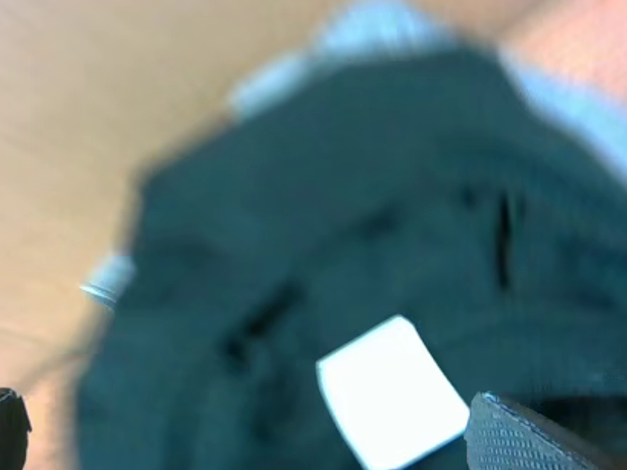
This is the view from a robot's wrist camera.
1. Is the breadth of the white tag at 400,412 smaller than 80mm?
Yep
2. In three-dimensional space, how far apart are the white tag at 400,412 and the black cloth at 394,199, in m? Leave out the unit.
0.084
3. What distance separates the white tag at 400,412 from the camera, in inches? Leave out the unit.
6.8
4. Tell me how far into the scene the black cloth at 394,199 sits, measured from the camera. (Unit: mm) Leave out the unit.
204
